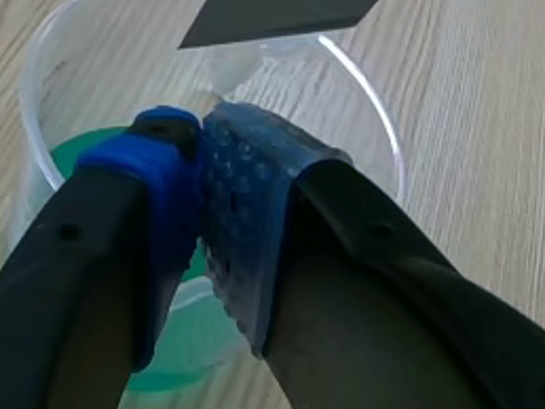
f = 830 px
In camera coordinates, the spot at pixel x=47, y=55 has a depth of 20.3 centimeters.
For the spot at pixel x=341, y=378 versus the spot at pixel x=100, y=55, the deeper object is the spot at pixel x=100, y=55.
Between the spot at pixel x=463, y=361 and the spot at pixel x=484, y=76, the greater distance from the camera belongs to the spot at pixel x=484, y=76.
